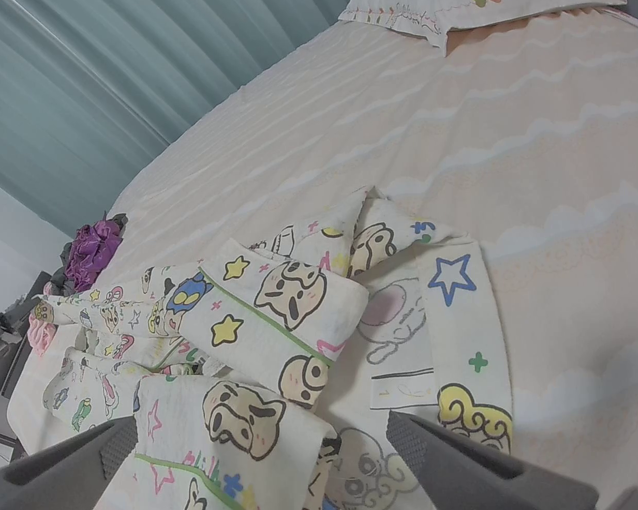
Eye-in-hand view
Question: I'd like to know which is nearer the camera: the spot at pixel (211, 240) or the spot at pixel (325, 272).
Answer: The spot at pixel (325, 272).

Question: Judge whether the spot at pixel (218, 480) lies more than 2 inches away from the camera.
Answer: Yep.

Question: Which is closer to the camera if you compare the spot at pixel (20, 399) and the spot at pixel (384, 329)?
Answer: The spot at pixel (384, 329).

